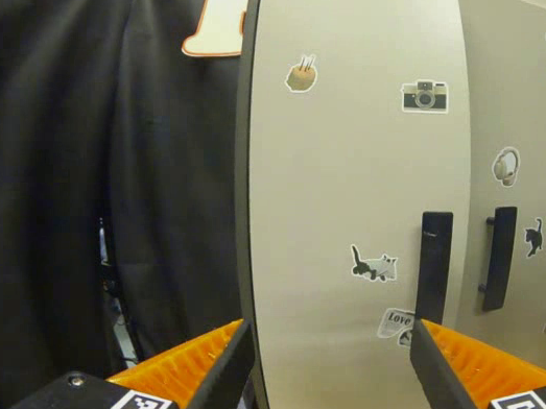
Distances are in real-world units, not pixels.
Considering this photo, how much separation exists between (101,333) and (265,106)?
725mm

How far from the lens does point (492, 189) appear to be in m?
0.333

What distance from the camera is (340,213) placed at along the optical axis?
365mm

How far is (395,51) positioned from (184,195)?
2.128 ft

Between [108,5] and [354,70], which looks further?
[108,5]

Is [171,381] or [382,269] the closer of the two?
[171,381]

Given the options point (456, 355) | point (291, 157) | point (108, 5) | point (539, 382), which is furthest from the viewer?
point (108, 5)

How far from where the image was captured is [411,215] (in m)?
0.329

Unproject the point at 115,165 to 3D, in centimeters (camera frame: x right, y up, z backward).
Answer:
(-40.0, 10.1, -76.9)

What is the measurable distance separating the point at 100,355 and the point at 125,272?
0.261 meters

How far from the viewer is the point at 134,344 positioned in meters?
0.837

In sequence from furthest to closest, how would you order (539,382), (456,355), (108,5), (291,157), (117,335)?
1. (117,335)
2. (108,5)
3. (291,157)
4. (456,355)
5. (539,382)

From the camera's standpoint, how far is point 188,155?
0.805 metres

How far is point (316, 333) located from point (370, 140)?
0.911 feet

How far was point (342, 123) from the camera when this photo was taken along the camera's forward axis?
0.348 metres

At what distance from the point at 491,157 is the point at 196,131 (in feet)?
2.166

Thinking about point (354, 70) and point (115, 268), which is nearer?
point (354, 70)

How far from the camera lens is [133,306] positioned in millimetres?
817

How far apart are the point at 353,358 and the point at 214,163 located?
59.2 centimetres

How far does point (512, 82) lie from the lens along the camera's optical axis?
0.315 metres

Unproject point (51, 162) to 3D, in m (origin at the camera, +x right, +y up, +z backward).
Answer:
(-0.454, 0.082, -0.563)

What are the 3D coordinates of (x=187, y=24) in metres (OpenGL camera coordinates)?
(-0.248, 0.521, -0.739)

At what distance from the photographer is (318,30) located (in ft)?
1.123
